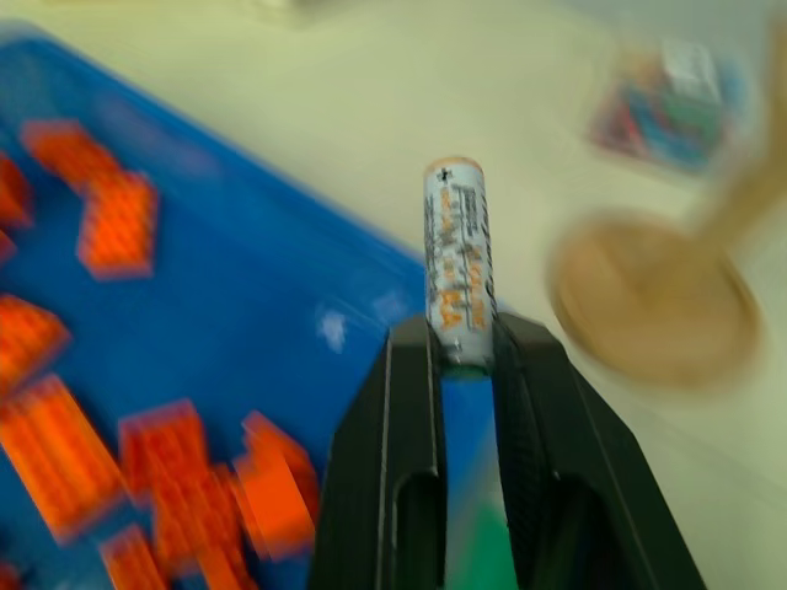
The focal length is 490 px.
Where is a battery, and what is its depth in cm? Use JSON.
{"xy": [455, 261], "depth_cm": 10.1}
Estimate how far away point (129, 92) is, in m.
0.249
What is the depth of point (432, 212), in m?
0.111
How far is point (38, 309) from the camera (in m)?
0.243
